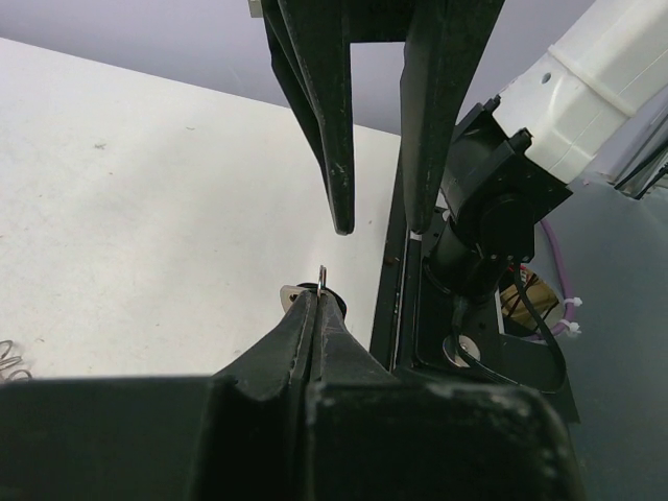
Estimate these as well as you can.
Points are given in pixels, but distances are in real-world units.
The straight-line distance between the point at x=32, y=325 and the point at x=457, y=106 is 30.7 cm.
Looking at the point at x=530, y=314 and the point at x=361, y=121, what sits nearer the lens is the point at x=530, y=314.
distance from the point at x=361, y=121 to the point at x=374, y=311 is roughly 35.6 cm
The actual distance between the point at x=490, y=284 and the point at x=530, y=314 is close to 6.3 cm.
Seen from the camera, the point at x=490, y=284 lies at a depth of 33.7 cm.
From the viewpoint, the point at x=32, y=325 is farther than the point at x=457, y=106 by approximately 16.3 cm.
